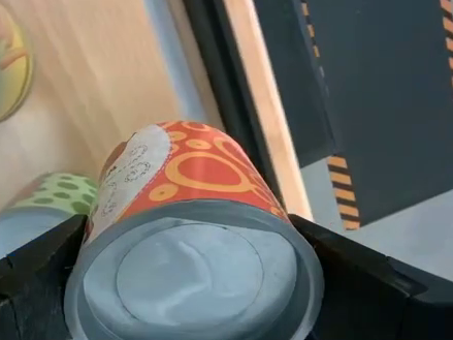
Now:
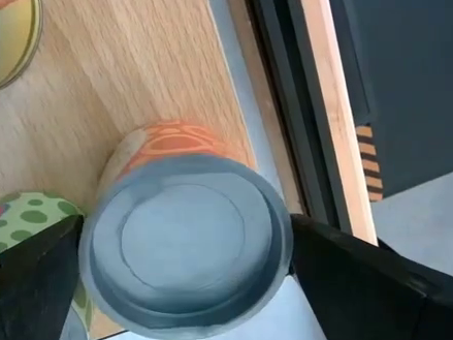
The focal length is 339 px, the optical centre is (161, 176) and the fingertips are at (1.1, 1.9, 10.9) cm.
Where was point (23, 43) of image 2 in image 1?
[18, 91]
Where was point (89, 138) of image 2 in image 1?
[67, 160]
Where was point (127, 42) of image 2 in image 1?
[100, 89]
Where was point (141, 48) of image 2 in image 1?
[111, 93]
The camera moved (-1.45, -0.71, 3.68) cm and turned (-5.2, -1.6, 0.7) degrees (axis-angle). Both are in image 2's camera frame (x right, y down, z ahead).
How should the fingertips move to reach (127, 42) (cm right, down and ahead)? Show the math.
Match in image 1: (100, 89)
Lens distortion: small
Without the rotation = (100, 89) rotated by (5.2, 1.6, -0.7) degrees = (107, 57)
Shift in x = 107 - 127 = -20 px
Pixels from centre = 107 - 161 = -54 px
Depth = (focal length * move right - pixels from centre * move ahead) / shift = (339 * (-1.45) - (-54) * 3.68) / (-20) = (-491.55 - (-198.72)) / (-20) = -292.83 / (-20) = 14.6 cm
Right of the camera = (x - centre x) * depth / focal length = (127 - 161) * 14.6 / 339 = -1.5 cm
Down from the camera = (y - centre y) * depth / focal length = (42 - 176) * 14.6 / 339 = -5.8 cm
Offset = (right, down, depth) - fingertips = (-1.5, -5.8, 14.6) - (1.1, 1.9, 10.9) = (-2.6, -7.7, 3.7) cm
Between the fingers? no
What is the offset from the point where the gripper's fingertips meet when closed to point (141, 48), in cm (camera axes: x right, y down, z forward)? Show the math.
Match in image 1: (111, 93)
Lens distortion: small
Without the rotation = (111, 93) rotated by (5.2, 1.6, -0.7) degrees = (118, 61)
Shift in x = 118 - 141 = -23 px
Pixels from centre = 118 - 161 = -43 px
Depth = (focal length * move right - pixels from centre * move ahead) / shift = (339 * (-1.45) - (-43) * 3.68) / (-23) = (-491.55 - (-158.24)) / (-23) = -333.31 / (-23) = 14.5 cm
Right of the camera = (x - centre x) * depth / focal length = (141 - 161) * 14.5 / 339 = -0.9 cm
Down from the camera = (y - centre y) * depth / focal length = (48 - 176) * 14.5 / 339 = -5.5 cm
Offset = (right, down, depth) - fingertips = (-0.9, -5.5, 14.5) - (1.1, 1.9, 10.9) = (-2.0, -7.4, 3.6) cm
Between the fingers? no
